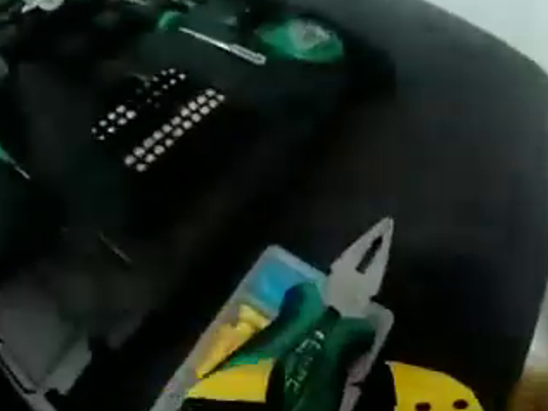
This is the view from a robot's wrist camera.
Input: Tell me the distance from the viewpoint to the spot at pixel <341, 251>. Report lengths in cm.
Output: 18.7cm.
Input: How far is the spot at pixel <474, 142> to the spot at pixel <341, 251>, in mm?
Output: 159mm.
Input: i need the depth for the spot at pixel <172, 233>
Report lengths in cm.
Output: 17.6cm.
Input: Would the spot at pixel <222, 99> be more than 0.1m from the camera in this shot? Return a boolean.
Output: True
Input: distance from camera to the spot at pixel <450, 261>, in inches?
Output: 7.7in.
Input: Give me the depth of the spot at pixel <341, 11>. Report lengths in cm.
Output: 34.4cm.
